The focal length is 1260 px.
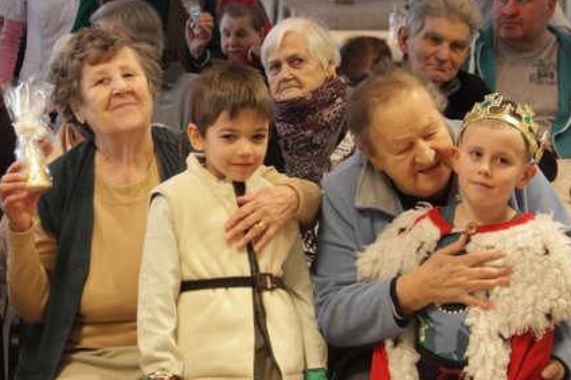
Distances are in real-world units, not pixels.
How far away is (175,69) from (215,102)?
1540 mm

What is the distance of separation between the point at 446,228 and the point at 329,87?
1021mm

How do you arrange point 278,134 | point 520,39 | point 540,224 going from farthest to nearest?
point 520,39 → point 278,134 → point 540,224

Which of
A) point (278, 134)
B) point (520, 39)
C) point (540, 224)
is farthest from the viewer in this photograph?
point (520, 39)

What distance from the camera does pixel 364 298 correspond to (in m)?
2.68

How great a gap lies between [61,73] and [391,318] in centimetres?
101

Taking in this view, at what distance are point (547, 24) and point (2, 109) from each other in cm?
199

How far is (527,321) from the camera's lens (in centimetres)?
258

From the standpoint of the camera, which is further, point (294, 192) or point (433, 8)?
point (433, 8)

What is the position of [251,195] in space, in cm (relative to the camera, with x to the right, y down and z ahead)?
(-7, 1, 275)

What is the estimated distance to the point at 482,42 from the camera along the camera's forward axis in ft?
14.9

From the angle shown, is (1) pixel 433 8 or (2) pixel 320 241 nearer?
(2) pixel 320 241

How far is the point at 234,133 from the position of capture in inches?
107

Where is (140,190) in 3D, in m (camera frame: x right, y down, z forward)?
(-0.34, 0.00, 2.98)

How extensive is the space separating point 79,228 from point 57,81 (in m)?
0.38

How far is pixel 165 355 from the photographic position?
104 inches

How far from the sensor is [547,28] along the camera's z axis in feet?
15.0

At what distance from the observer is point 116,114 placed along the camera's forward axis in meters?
2.92

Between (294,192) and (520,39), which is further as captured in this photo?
(520,39)

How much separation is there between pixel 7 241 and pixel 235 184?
0.53 meters

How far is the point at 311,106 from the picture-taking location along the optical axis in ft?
11.8

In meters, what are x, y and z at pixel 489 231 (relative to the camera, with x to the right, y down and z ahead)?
(0.43, 0.09, 2.66)

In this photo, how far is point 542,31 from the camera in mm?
4512
